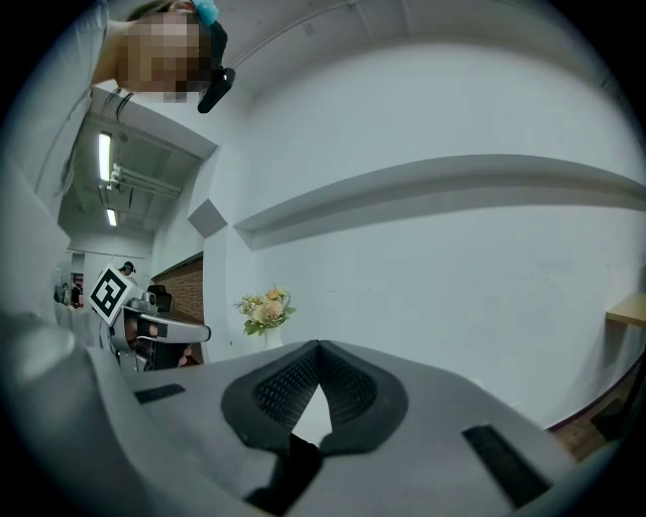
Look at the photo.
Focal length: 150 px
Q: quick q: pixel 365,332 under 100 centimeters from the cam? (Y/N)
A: Y
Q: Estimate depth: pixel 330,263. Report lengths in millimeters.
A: ~734 millimeters
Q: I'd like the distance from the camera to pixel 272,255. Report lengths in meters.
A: ~0.912 meters
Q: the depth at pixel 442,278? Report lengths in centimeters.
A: ~50.9 centimeters
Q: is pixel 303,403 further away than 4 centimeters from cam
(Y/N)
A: Y
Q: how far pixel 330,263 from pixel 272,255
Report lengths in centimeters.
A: ~39.6 centimeters
